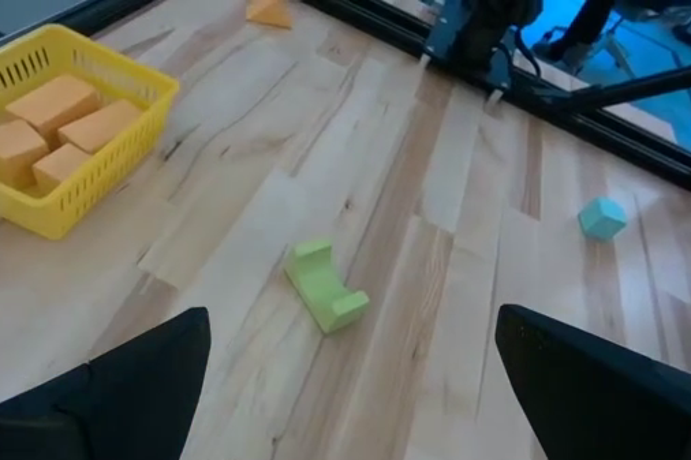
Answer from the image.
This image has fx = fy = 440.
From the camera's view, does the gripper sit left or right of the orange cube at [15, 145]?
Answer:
right
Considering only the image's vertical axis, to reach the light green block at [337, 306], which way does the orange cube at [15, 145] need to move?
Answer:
down
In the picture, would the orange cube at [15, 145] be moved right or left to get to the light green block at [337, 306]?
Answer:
right
